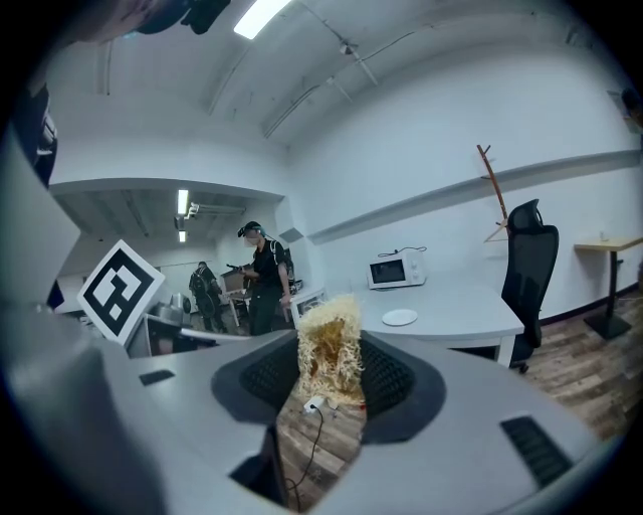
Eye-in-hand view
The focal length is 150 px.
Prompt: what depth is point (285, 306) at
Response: I'd say 1.44 meters.

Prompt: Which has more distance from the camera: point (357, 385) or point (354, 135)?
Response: Point (354, 135) sits farther back.

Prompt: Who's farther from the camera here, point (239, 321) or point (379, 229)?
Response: That would be point (239, 321).

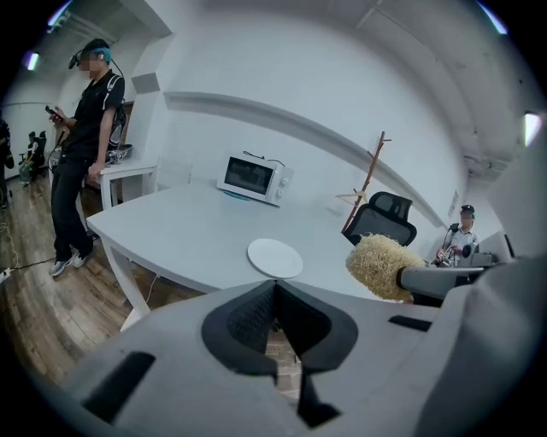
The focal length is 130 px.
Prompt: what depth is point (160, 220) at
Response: I'd say 0.30 meters.

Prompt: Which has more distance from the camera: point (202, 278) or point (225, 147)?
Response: Point (225, 147) sits farther back.

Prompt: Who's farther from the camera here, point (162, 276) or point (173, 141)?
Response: That would be point (173, 141).

